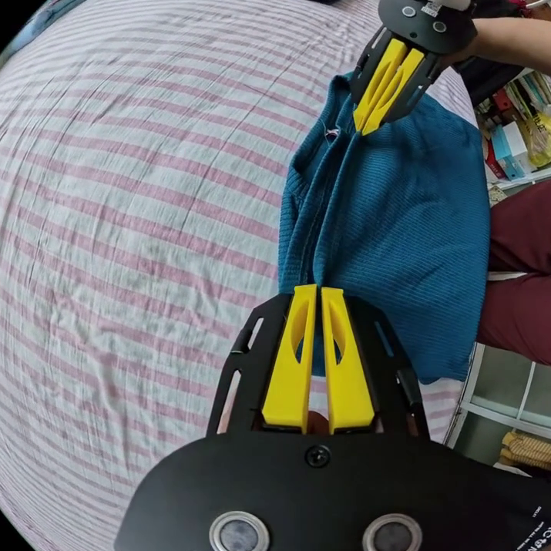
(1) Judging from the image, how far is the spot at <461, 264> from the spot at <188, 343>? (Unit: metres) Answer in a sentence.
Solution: distance from the spot at <461, 264> to the spot at <188, 343> is roughly 0.399 metres
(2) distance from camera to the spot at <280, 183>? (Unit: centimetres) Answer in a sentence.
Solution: The camera is separated from the spot at <280, 183> by 23.9 centimetres.
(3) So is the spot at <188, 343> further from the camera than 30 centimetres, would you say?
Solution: no
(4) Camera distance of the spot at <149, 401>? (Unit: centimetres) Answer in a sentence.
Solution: Measured from the camera, the spot at <149, 401> is 20.3 centimetres away.
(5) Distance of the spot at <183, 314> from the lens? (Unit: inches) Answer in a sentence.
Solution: The spot at <183, 314> is at a depth of 8.7 inches.
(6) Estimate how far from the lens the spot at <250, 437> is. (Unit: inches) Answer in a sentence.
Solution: The spot at <250, 437> is at a depth of 2.0 inches.
